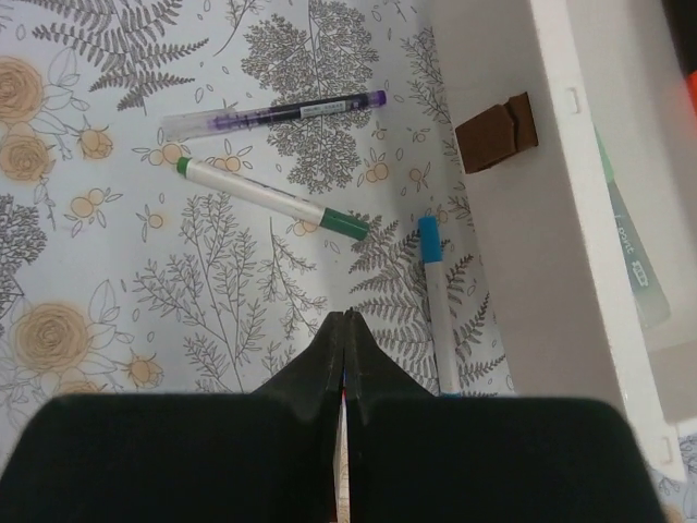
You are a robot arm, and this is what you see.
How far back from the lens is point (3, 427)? ~9.3 inches
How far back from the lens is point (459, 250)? ~11.5 inches
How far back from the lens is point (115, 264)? ~9.9 inches
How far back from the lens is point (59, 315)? ~9.7 inches
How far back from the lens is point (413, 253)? ~11.3 inches
